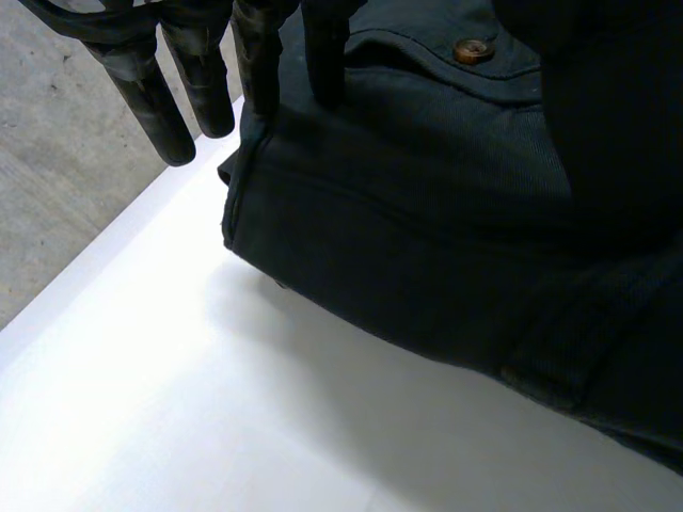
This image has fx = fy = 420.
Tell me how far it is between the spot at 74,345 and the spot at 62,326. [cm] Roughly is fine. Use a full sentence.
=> The vector from the spot at 74,345 to the spot at 62,326 has a length of 6 cm.
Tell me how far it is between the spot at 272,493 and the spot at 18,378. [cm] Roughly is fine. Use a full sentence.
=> The vector from the spot at 272,493 to the spot at 18,378 has a length of 23 cm.
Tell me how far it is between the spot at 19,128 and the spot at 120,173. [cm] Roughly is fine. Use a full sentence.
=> The vector from the spot at 19,128 to the spot at 120,173 has a length of 11 cm.
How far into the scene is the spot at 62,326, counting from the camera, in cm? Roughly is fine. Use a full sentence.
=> The camera is separated from the spot at 62,326 by 33 cm.
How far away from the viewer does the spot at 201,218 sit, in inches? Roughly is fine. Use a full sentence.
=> The z-distance from the camera to the spot at 201,218 is 13 in.
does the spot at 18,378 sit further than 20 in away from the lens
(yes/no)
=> No
